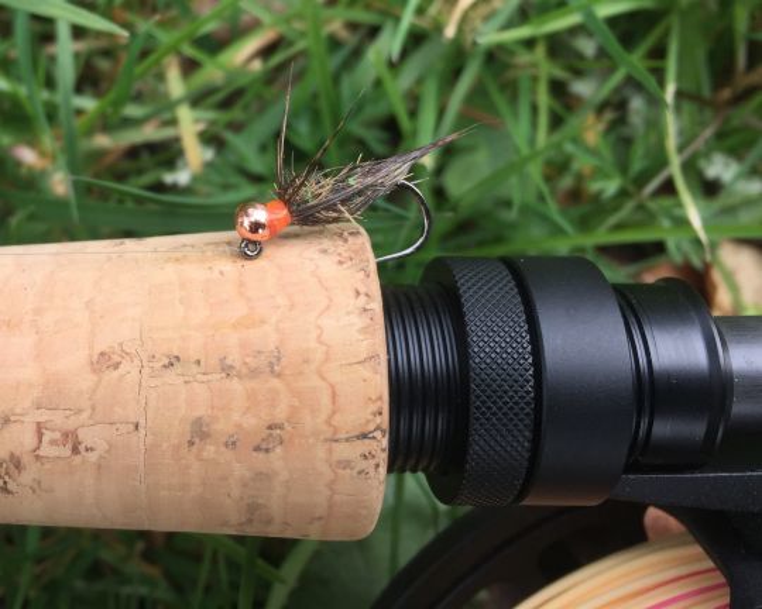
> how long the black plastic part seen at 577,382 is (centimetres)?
It measures roughly 2.3 cm.
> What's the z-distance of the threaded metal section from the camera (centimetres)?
Roughly 14.2 cm from the viewpoint.
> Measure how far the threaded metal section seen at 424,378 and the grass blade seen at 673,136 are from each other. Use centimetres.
About 7.1 cm.
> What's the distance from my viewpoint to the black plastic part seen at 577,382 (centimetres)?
It's 14.1 cm away.
